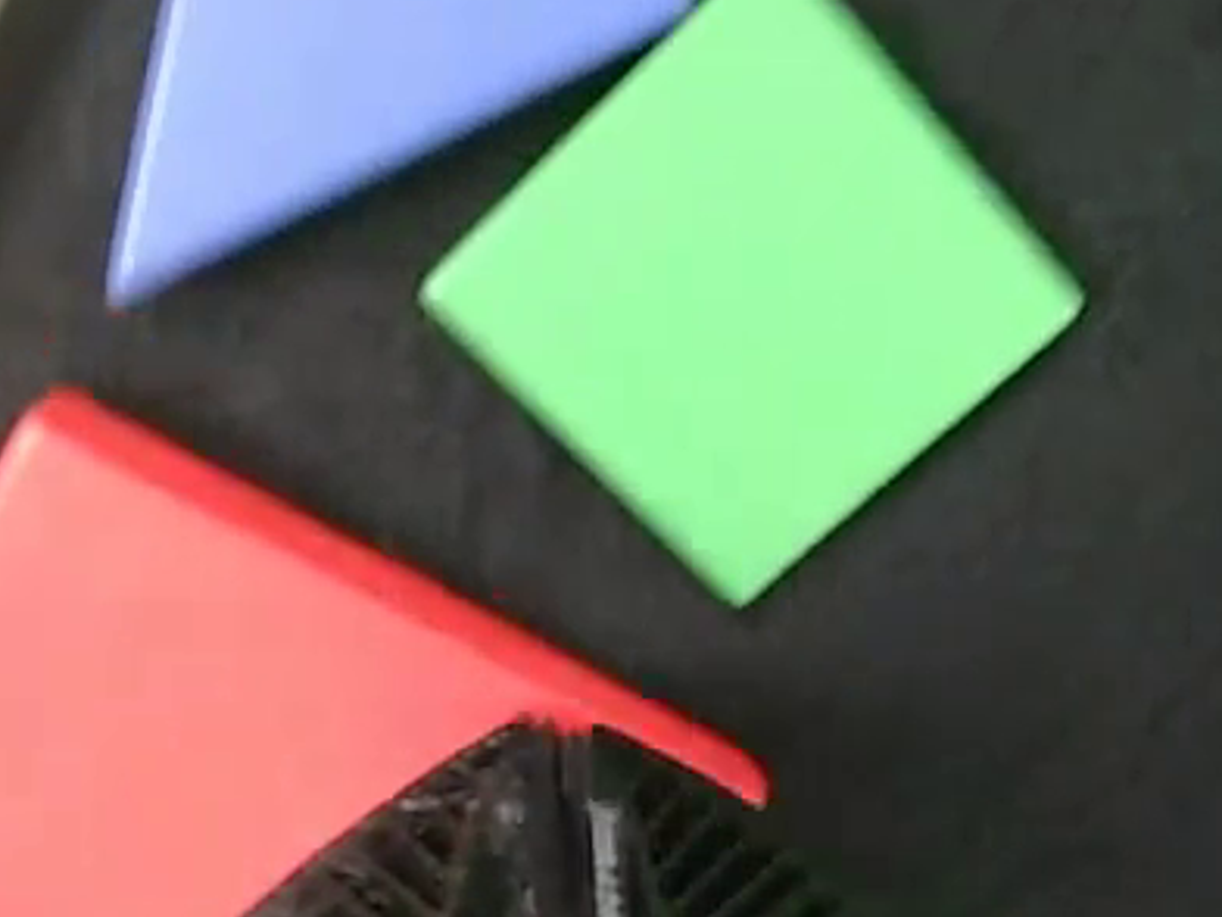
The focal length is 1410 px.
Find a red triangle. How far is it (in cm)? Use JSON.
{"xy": [163, 684], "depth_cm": 11.4}
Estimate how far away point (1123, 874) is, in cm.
13.2
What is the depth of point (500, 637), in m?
0.118
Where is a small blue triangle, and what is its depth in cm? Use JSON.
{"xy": [369, 4], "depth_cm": 9.5}
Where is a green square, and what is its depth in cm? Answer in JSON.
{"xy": [759, 285], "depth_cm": 10.1}
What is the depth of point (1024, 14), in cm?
10.3
